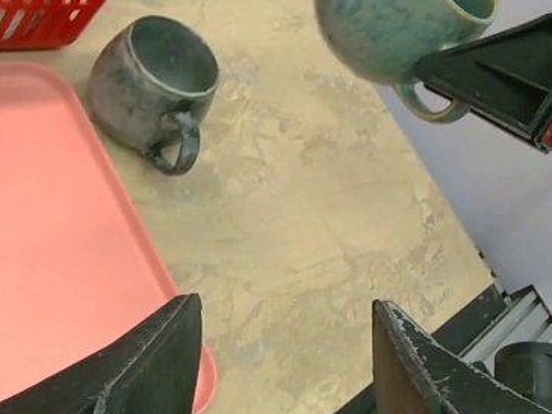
After spinning the image a half circle, would the handle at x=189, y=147 lie right or left of centre?
[A] right
[B] left
A
If you stood opposite the camera facing the lens, which side is the handle on, right or left?
[A] left
[B] right
B
